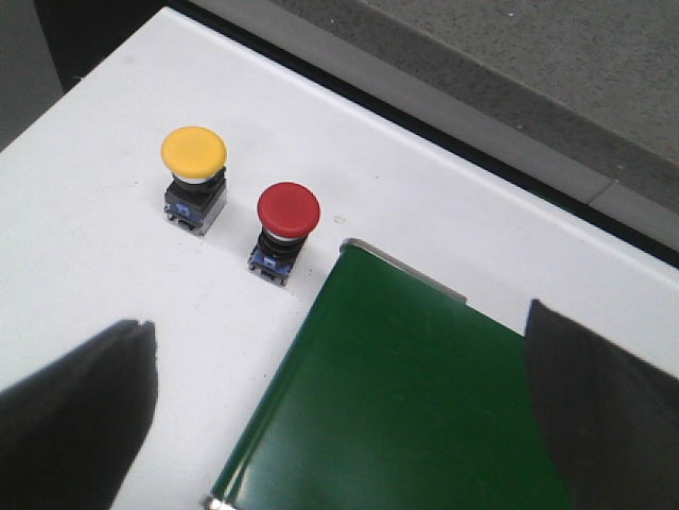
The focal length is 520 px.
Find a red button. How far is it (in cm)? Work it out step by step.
Location: (289, 209)
Edge pixels: (258, 210), (319, 210)
Span in the image = 319 - 258 = 61 px
True span ≈ 3.7 cm
Depth = focal length * true span / span in the image = 520 * 3.7 / 61 = 31.5 cm
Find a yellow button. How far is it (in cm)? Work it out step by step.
Location: (192, 151)
Edge pixels: (161, 153), (226, 153)
Span in the image = 226 - 161 = 65 px
True span ≈ 3.7 cm
Depth = focal length * true span / span in the image = 520 * 3.7 / 65 = 29.6 cm
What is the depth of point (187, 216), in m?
0.351
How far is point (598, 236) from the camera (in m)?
0.448
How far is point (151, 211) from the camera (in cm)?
36.9
